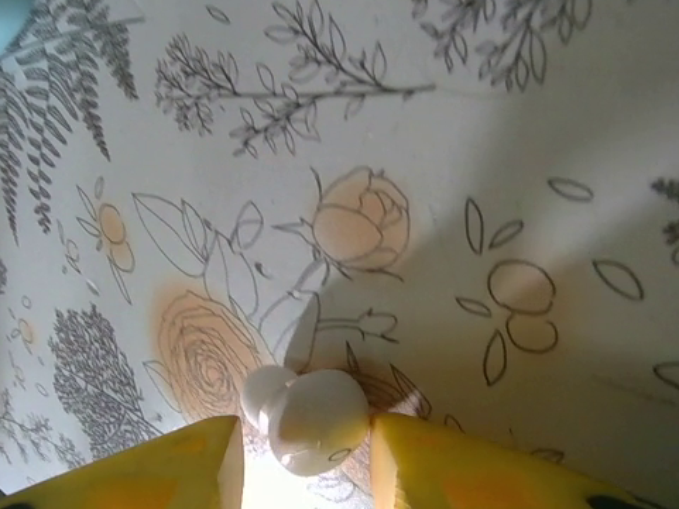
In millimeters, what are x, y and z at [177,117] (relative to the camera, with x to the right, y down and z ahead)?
(-32, -27, 106)

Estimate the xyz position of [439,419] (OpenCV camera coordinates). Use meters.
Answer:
(0.016, 0.026, 0.090)

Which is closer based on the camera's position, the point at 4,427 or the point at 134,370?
the point at 134,370

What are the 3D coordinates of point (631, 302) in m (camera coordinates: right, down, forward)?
(0.035, 0.006, 0.068)

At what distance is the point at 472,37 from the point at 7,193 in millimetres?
151

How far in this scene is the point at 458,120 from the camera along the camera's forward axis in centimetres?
7.4

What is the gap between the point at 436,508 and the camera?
0.07 meters

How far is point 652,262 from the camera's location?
0.07 m

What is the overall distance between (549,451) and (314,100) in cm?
6.2

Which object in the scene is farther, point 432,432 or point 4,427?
point 4,427

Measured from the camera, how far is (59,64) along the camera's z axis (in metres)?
0.12

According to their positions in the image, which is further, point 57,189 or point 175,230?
point 57,189

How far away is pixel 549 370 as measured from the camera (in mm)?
77

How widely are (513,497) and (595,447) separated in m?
0.01

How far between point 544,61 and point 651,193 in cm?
1.9

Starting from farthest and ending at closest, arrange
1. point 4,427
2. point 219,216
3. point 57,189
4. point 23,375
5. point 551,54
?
point 4,427
point 23,375
point 57,189
point 219,216
point 551,54

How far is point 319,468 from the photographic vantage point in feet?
0.32

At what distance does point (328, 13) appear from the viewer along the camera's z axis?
0.08 m

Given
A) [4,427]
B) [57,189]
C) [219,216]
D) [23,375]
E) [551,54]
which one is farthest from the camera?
[4,427]

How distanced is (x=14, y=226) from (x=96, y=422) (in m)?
0.07

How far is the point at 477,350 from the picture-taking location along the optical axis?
0.271ft

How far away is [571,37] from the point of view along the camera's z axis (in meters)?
0.06

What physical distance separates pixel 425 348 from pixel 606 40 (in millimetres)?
49
